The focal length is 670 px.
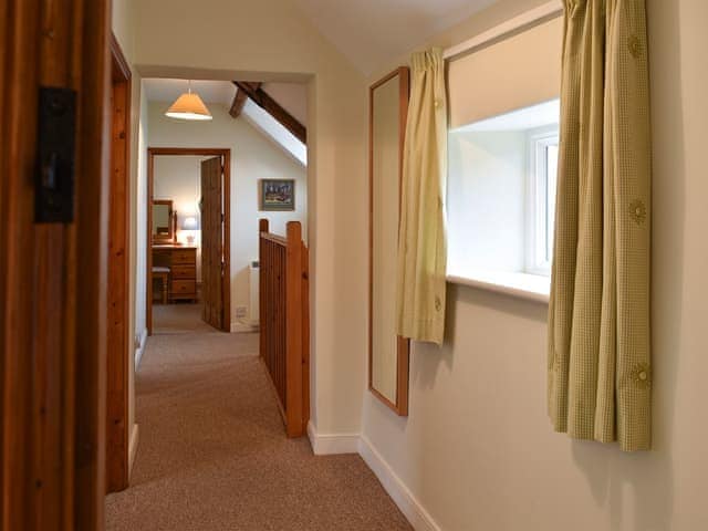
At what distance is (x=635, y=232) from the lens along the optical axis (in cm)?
132

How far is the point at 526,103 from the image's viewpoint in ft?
6.21

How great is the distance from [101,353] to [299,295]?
2998 millimetres

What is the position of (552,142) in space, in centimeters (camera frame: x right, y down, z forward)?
(67, -42, 227)

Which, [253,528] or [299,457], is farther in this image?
[299,457]

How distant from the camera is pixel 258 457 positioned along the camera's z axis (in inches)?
134

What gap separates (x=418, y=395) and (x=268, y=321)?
2.58 meters

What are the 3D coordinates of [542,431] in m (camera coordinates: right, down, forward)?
(0.49, 0.43, 1.75)

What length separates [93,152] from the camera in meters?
0.62

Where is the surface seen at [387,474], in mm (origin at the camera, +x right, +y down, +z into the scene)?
(149, 921, 2973)

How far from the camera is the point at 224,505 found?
2.85 metres

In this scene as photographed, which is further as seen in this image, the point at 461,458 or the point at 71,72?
the point at 461,458

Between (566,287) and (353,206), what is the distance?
1.95 metres

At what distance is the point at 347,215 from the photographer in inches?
131

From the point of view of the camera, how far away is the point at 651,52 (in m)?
1.34

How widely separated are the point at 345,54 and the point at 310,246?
970mm

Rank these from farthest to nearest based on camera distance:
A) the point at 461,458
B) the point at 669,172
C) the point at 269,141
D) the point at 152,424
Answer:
the point at 269,141, the point at 152,424, the point at 461,458, the point at 669,172

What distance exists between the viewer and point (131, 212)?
314 centimetres

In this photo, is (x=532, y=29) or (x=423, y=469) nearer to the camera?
(x=532, y=29)

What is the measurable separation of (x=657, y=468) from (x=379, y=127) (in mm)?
2113

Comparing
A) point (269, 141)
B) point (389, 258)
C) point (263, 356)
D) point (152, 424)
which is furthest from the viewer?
point (269, 141)

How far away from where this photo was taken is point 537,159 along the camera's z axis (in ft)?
7.71

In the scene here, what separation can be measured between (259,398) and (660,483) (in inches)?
137
